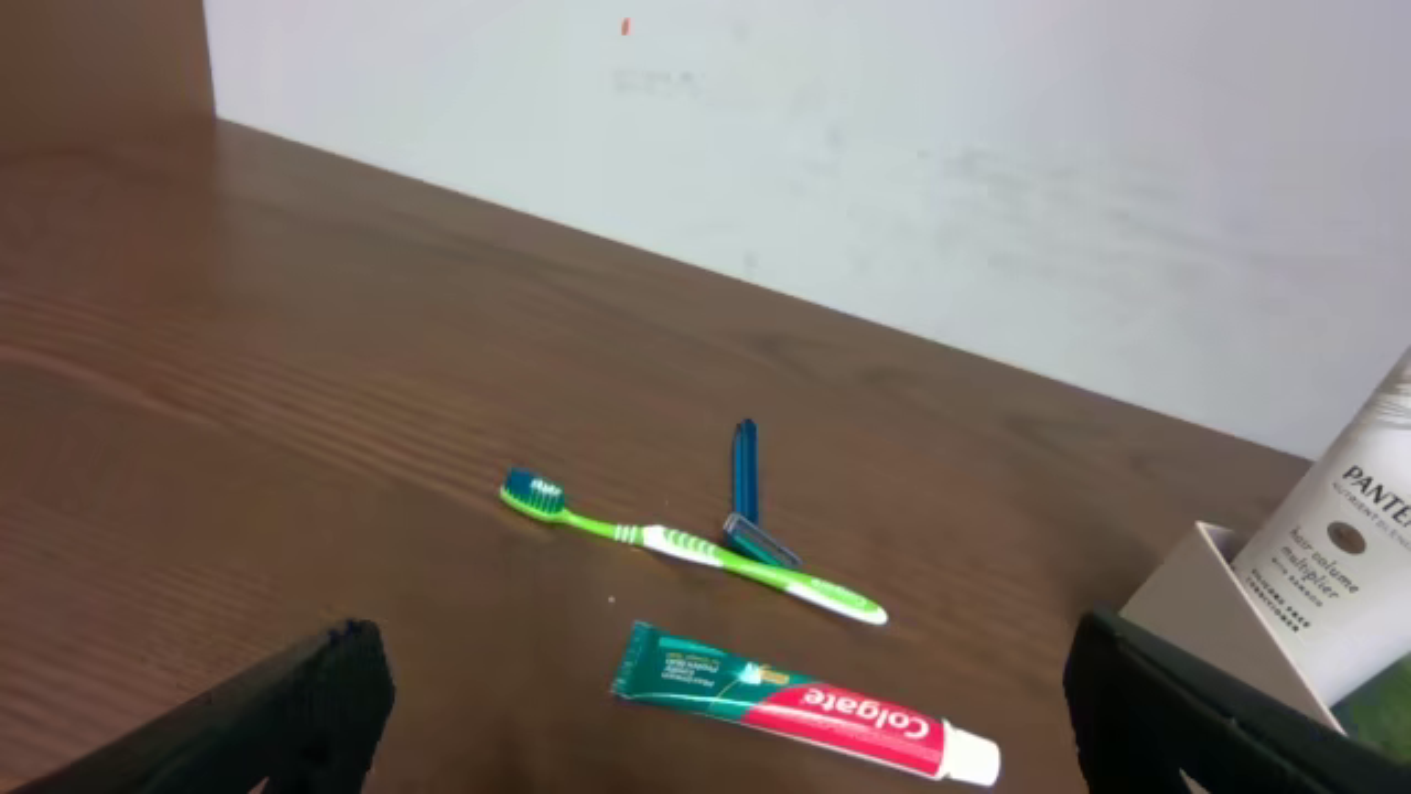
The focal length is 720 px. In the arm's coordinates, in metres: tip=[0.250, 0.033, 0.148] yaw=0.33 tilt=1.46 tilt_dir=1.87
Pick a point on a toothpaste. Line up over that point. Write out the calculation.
Toothpaste: pixel (677, 673)
Where the gripper would land: below the image
Gap right in the image: about 0.030 m
Gap up in the image: about 0.108 m
Image right, in the arm's axes = (cos(yaw), sin(yaw)) = (cos(0.33), sin(0.33)) = (0.946, 0.324)
Image up, in the arm's axes = (-sin(yaw), cos(yaw)) = (-0.324, 0.946)
Move = gap right * image right + gap up * image up = 0.030 * (0.946, 0.324) + 0.108 * (-0.324, 0.946) = (-0.007, 0.112) m
New position = tip + move = (0.250, 0.033) + (-0.007, 0.112) = (0.243, 0.145) m
Length of the move = sqrt((-0.007)^2 + 0.112^2) = 0.112 m
Already lined up (within 0.02 m)? 0.112 >= 0.02, so no
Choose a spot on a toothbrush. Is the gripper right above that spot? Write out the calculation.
Toothbrush: pixel (532, 495)
Where the gripper would land: below the image
Gap right in the image: about -0.042 m
Gap up in the image: about 0.191 m
Image right, in the arm's axes = (cos(yaw), sin(yaw)) = (cos(0.33), sin(0.33)) = (0.946, 0.324)
Image up, in the arm's axes = (-sin(yaw), cos(yaw)) = (-0.324, 0.946)
Move = gap right * image right + gap up * image up = -0.042 * (0.946, 0.324) + 0.191 * (-0.324, 0.946) = (-0.102, 0.167) m
New position = tip + move = (0.250, 0.033) + (-0.102, 0.167) = (0.148, 0.200) m
Length of the move = sqrt((-0.102)^2 + 0.167^2) = 0.196 m
Lined up (within 0.02 m)? 0.196 >= 0.02, so no
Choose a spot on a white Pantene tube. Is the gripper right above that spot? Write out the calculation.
White Pantene tube: pixel (1326, 561)
Where the gripper would land: below the image
Gap right in the image: about 0.231 m
Gap up in the image: about 0.114 m
Image right, in the arm's axes = (cos(yaw), sin(yaw)) = (cos(0.33), sin(0.33)) = (0.946, 0.324)
Image up, in the arm's axes = (-sin(yaw), cos(yaw)) = (-0.324, 0.946)
Move = gap right * image right + gap up * image up = 0.231 * (0.946, 0.324) + 0.114 * (-0.324, 0.946) = (0.182, 0.183) m
New position = tip + move = (0.250, 0.033) + (0.182, 0.183) = (0.432, 0.216) m
Length of the move = sqrt(0.182^2 + 0.183^2) = 0.258 m
Lined up (within 0.02 m)? 0.258 >= 0.02, so no
